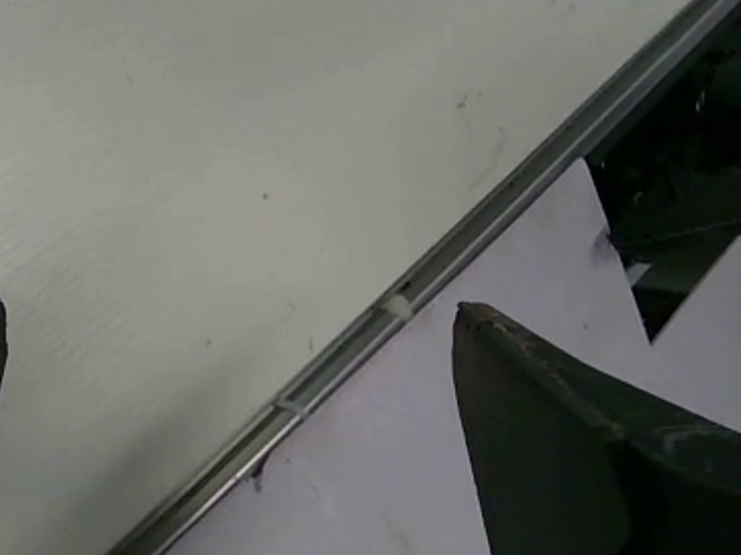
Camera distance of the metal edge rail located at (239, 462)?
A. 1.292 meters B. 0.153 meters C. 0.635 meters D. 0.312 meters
D. 0.312 meters
